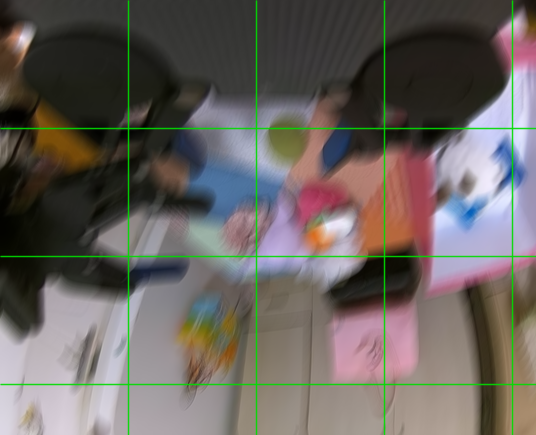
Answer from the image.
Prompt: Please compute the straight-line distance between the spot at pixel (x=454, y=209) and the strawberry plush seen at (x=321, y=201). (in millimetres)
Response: 203

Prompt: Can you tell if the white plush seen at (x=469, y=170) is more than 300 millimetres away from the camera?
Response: No

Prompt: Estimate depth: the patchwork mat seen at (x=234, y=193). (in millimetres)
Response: 339

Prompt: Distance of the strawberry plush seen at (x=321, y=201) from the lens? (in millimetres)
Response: 295

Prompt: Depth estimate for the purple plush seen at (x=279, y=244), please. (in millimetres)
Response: 333

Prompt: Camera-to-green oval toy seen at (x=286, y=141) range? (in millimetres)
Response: 241

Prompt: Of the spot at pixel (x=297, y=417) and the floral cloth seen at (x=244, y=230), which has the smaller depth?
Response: floral cloth seen at (x=244, y=230)

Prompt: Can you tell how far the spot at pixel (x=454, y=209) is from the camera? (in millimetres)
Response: 280

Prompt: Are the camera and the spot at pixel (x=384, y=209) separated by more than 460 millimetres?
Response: No

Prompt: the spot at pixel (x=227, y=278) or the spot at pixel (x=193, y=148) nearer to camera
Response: spot at pixel (x=193, y=148)

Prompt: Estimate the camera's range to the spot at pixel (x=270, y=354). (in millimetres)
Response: 1087

